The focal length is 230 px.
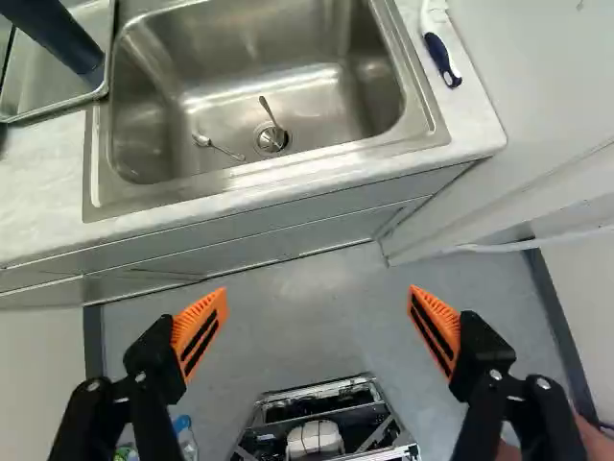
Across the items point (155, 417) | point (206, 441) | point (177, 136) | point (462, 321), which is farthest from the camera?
point (206, 441)

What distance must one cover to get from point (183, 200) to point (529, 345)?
1.632m

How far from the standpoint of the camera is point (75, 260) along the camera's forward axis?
431 millimetres

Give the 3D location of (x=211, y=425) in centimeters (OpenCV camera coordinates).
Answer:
(-49.8, 89.1, 108.5)

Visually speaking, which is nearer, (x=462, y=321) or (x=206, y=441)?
(x=462, y=321)

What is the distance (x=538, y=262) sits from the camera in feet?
3.831

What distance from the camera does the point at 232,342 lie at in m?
1.158

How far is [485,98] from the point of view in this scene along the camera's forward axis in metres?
0.398

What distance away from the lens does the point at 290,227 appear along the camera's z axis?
0.579 meters

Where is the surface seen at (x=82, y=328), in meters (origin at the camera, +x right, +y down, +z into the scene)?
(-1.134, 0.434, 1.092)

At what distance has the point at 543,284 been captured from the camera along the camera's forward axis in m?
1.160

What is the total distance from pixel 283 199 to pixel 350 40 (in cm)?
51.4

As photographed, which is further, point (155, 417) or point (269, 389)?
point (269, 389)

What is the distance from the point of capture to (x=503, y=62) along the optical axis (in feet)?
1.167

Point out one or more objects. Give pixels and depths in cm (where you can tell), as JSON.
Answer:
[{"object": "drain", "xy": [271, 140], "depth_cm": 64.2}, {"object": "dark tumbler", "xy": [59, 40]}, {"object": "metal tray", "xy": [39, 86]}, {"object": "spoon", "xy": [219, 148], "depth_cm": 62.8}, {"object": "sink basin", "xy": [177, 52], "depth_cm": 54.0}, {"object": "brush", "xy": [438, 46], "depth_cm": 39.5}]

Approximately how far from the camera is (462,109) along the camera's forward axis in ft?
1.296

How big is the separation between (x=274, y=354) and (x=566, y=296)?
4.725 ft

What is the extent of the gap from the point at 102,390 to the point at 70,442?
0.073 feet
